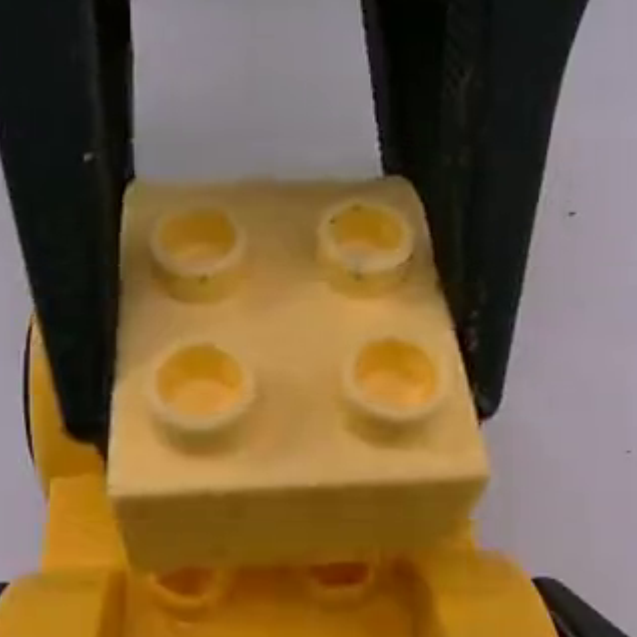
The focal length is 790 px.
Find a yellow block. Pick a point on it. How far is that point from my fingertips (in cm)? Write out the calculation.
Where the fingertips would meet: pixel (282, 628), depth ~ 9.5 cm
Yellow block: pixel (295, 421), depth ~ 7.1 cm
Ahead = object depth - fingertip depth = 7.1 - 9.5 = -2.4 cm
Right of the fingertips ~ 0.1 cm
Down from the fingertips ~ -2.8 cm
Distance = sqrt(ahead**2 + right**2 + down**2) = sqrt((-2.4)**2 + 0.1**2 + (-2.8)**2) = 3.7 cm
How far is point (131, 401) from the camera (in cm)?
7.2
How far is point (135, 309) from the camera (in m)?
0.078
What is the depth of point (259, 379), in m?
0.073
